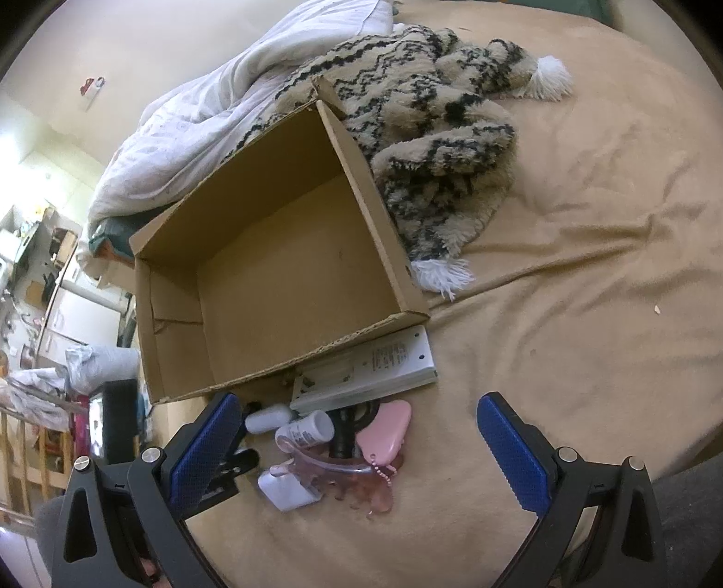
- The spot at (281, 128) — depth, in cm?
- 20.2 cm.
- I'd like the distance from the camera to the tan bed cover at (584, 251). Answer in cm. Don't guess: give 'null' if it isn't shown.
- 17.9 cm.
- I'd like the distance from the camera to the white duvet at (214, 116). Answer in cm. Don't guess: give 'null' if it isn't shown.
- 54.3 cm.
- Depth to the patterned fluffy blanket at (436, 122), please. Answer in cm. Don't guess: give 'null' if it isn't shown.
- 23.3 cm.
